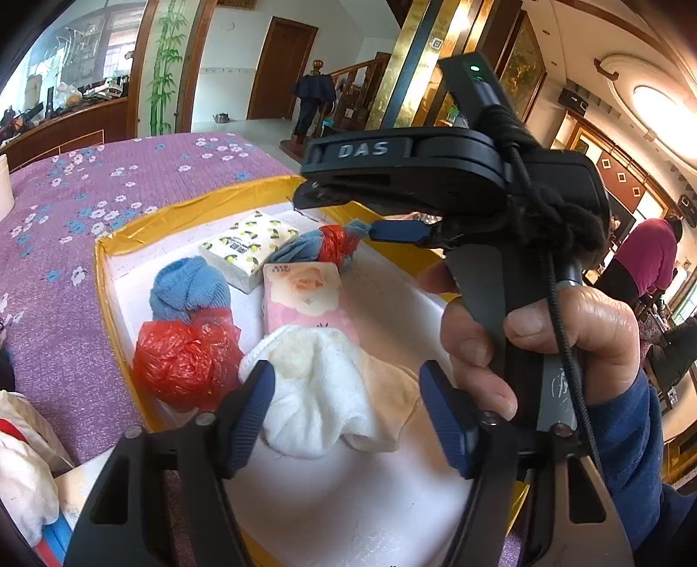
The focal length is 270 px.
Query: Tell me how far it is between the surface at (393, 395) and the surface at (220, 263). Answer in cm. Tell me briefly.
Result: Straight line: 15.4 cm.
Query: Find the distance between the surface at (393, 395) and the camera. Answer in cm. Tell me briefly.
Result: Its depth is about 15.6 cm.
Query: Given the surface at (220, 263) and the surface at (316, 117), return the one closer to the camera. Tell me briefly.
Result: That's the surface at (220, 263).
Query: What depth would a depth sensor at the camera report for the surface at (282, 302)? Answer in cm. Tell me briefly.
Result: Roughly 16.6 cm.
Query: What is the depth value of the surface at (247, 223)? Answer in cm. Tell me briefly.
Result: I'd say 21.6 cm.
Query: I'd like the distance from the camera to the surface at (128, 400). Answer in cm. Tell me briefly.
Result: It's about 11.1 cm away.
